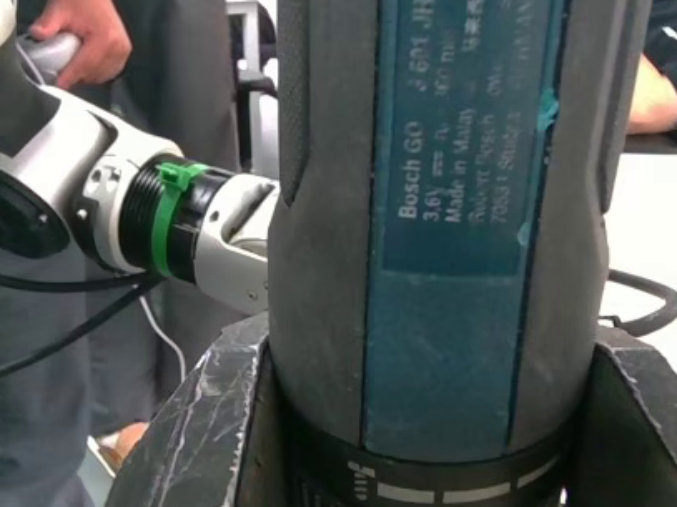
**Does the surface at (568, 492) lie farther from the camera than the surface at (9, 406)?
(A) Yes (B) No**
(B) No

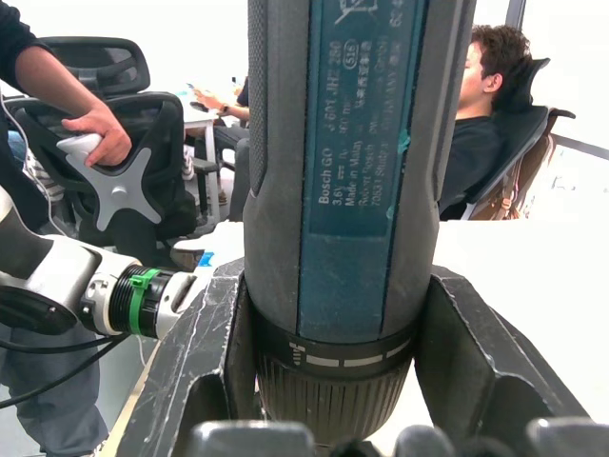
**Does the surface at (363, 340) lie farther from the camera than the surface at (109, 309)?
(A) No (B) Yes**
(A) No

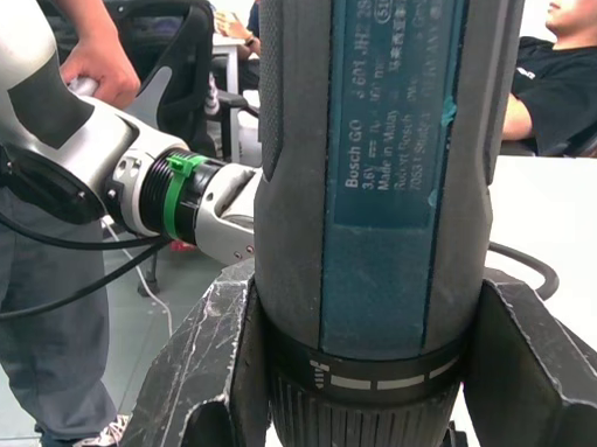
**Does the surface at (293, 329) lie farther from the camera than the surface at (47, 188)?
(A) Yes (B) No**
(B) No

